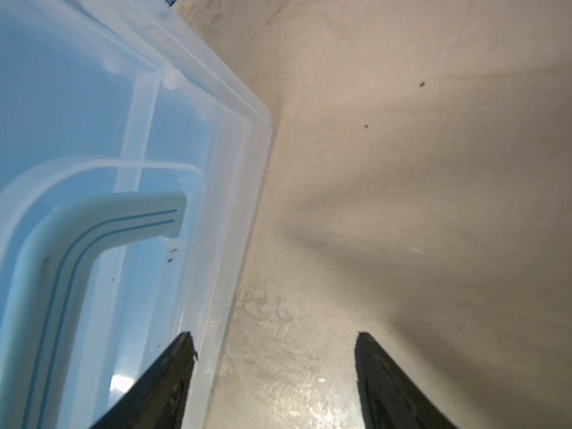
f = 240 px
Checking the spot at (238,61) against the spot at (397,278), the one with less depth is the spot at (397,278).
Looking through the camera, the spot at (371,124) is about 0.125 meters away.
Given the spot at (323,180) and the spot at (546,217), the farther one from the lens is the spot at (323,180).
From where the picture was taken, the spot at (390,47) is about 0.124 meters away.
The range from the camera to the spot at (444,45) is 0.110 meters.
